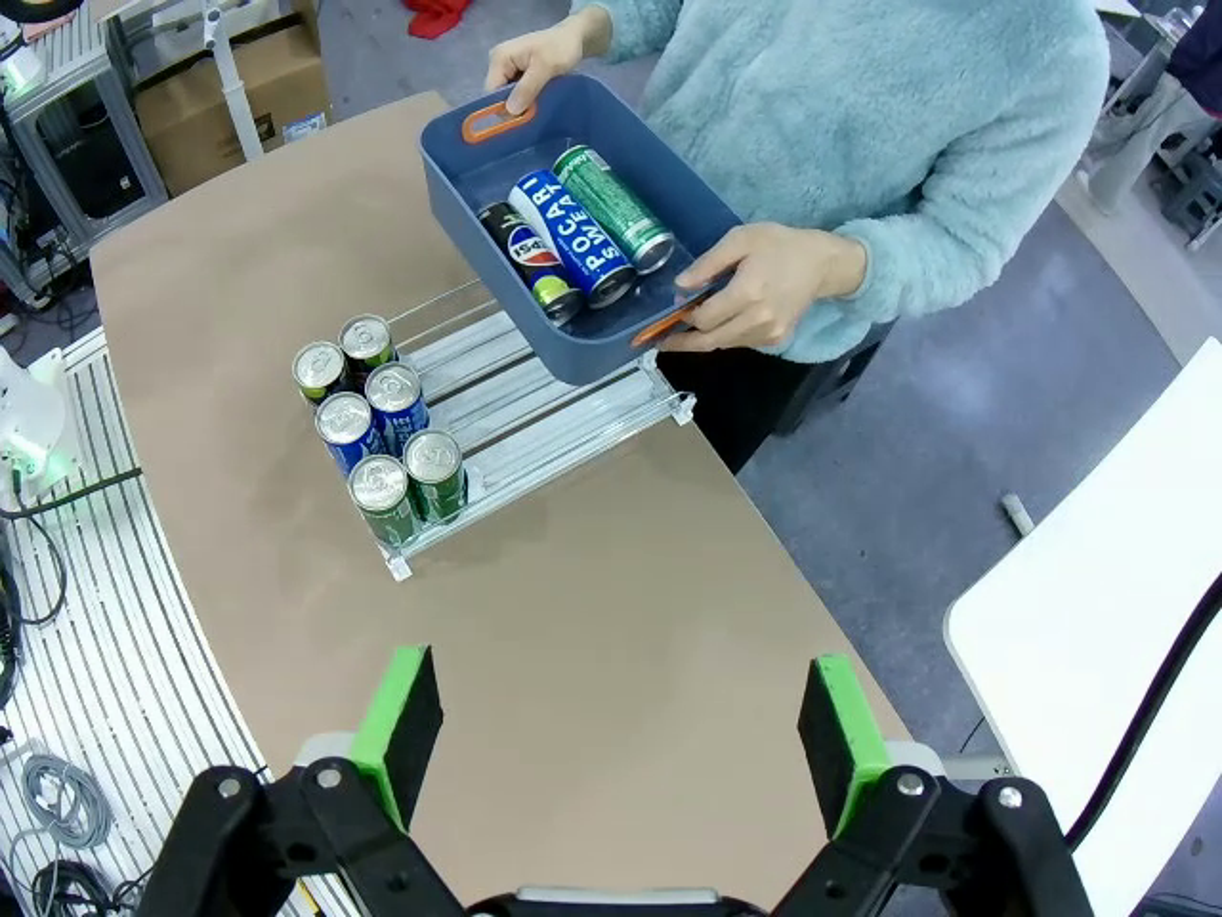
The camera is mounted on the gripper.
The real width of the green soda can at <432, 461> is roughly 4.5 centimeters.
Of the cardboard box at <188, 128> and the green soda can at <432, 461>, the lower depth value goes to the green soda can.
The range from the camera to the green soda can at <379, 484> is 57.0 centimeters.
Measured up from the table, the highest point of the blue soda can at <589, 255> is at 26.0 centimeters.
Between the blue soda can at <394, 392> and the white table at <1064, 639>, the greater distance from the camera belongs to the white table.
